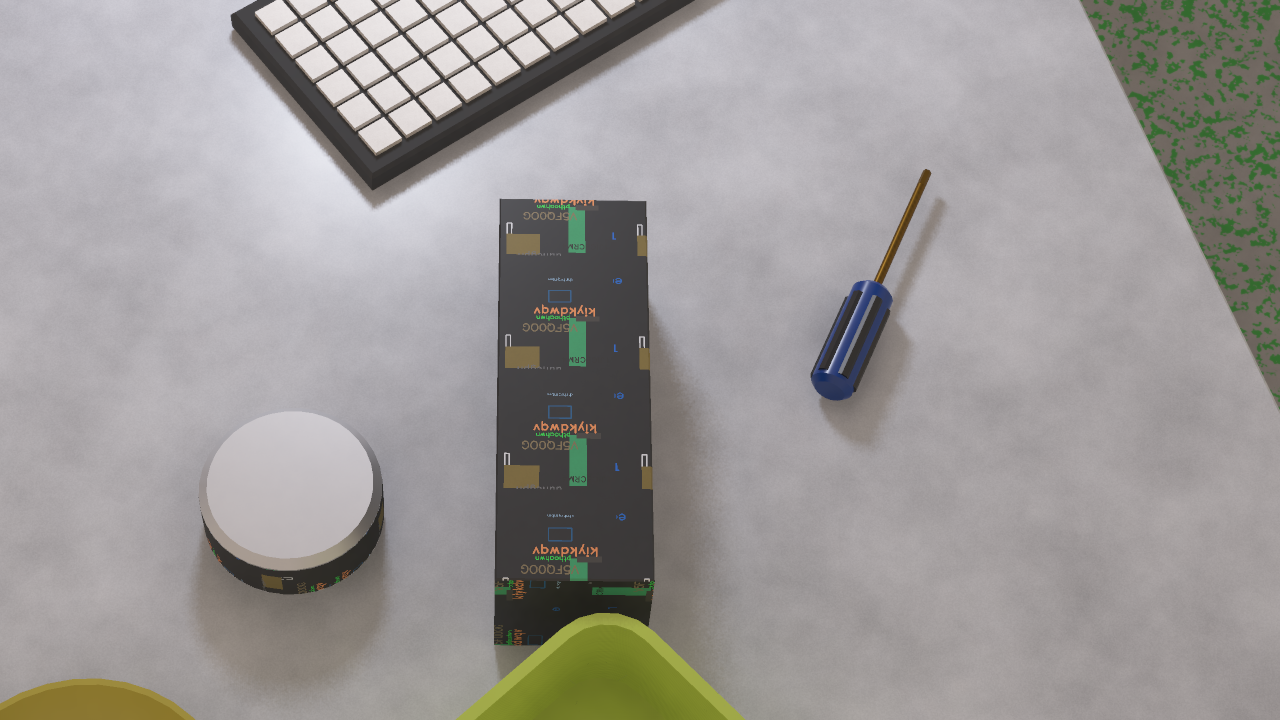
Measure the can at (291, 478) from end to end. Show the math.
Real size ≈ 8.8 cm
Endpoints: (291, 408), (291, 594)
Size in pixels = 594 - 408 = 186 px
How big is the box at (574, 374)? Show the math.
Real size ≈ 20.7 cm
Endpoints: (574, 200), (574, 620)
Size in pixels = 620 - 200 = 420 px
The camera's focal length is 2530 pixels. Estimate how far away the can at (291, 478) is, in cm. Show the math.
Distance from the camera = focal length × real size / size in pixels = 2530 × 8.8 / 186 = 119.7 cm
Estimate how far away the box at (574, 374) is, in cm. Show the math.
Distance from the camera = focal length × real size / size in pixels = 2530 × 20.7 / 420 = 124.7 cm
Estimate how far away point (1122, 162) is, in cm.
133.4
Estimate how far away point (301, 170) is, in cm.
130.4
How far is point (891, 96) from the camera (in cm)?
134.8
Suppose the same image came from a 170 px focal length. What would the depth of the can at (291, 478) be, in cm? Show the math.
Distance from the camera = focal length × real size / size in pixels = 170 × 8.8 / 186 = 8.0 cm
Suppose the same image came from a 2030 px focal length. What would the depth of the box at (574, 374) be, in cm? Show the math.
Distance from the camera = focal length × real size / size in pixels = 2030 × 20.7 / 420 = 100.0 cm
